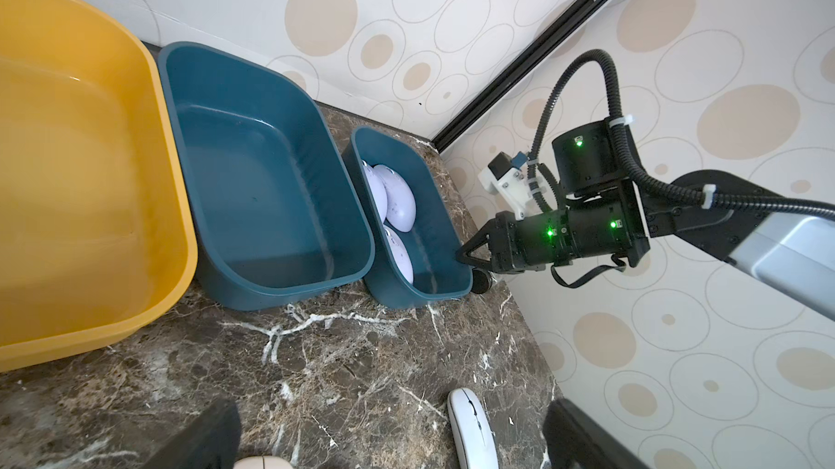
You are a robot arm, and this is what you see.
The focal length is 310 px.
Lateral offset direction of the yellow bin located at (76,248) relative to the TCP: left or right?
Left
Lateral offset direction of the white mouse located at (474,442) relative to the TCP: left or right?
Right
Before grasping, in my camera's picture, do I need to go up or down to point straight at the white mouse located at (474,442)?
Down
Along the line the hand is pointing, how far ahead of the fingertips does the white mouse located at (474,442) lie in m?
Approx. 0.153 m
